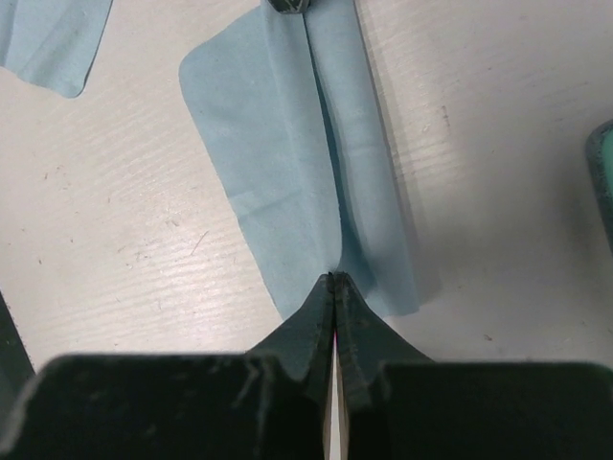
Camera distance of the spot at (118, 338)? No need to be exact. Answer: It's about 23 cm away.
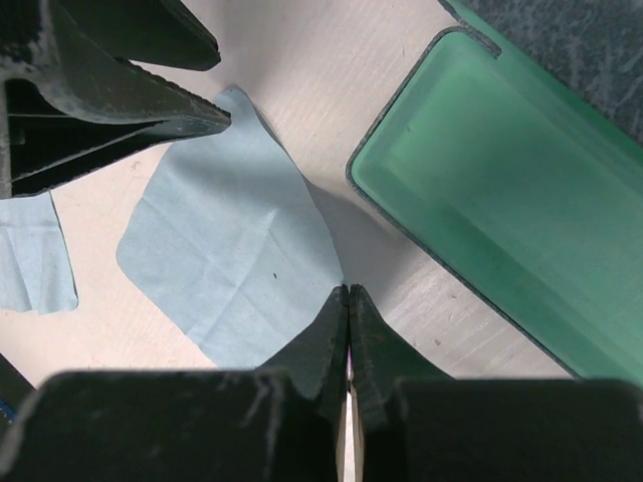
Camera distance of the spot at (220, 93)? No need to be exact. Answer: It's about 20 cm away.
